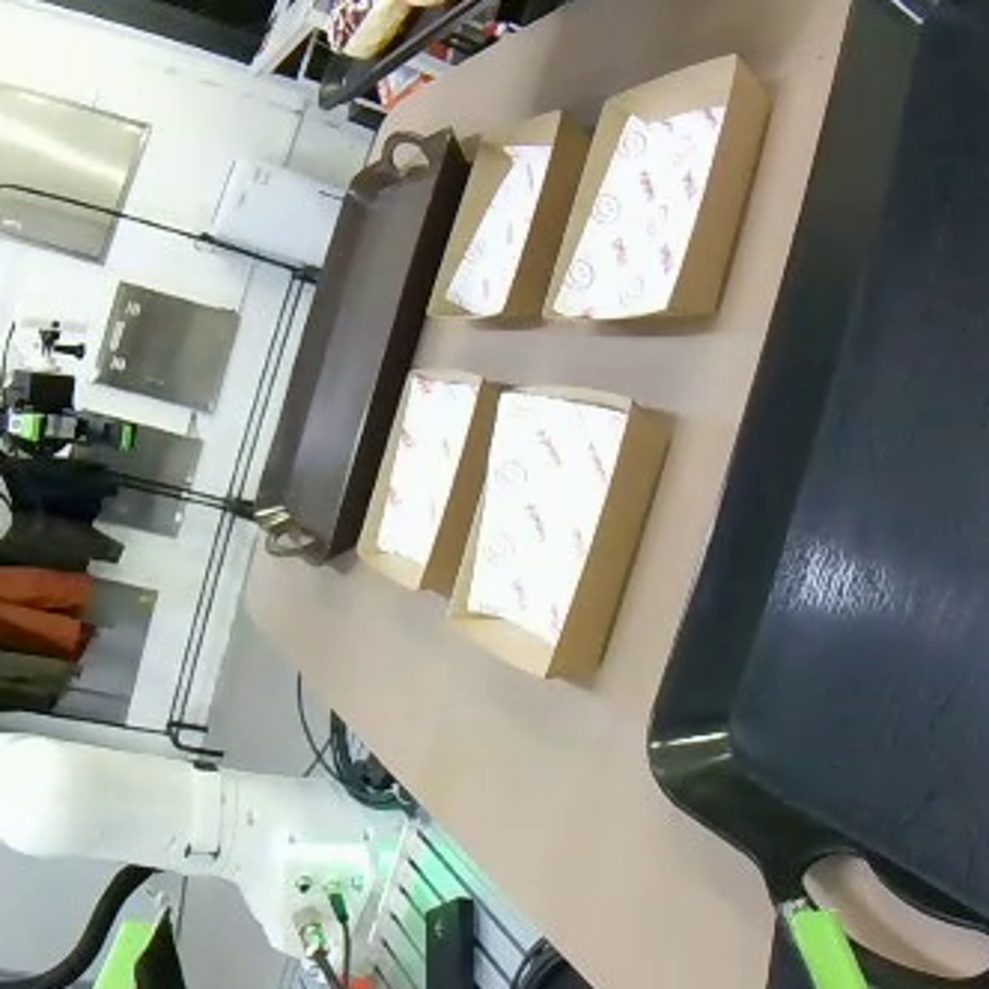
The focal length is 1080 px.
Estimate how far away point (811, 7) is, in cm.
46.9
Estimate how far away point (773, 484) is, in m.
0.424
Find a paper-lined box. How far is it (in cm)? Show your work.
Location: (573, 466)
Opposite edges: (521, 667), (591, 390)
Size in the image = sqrt((591 - 521)^2 + (667 - 390)^2) = 286 px
True size ≈ 15.3 cm
Distance = focal length * true size / size in the image = 1080 * 15.3 / 286 = 57.8 cm
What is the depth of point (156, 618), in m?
4.346
